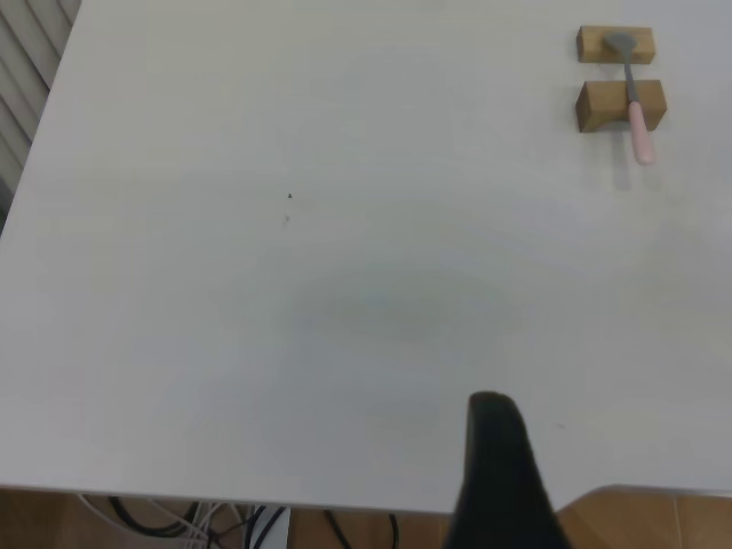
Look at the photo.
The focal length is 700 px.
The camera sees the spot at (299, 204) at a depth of twenty-two inches.
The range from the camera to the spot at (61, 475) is eighteen inches.
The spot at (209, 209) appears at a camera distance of twenty-one inches.
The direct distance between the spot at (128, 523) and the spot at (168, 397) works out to thirty-one inches.
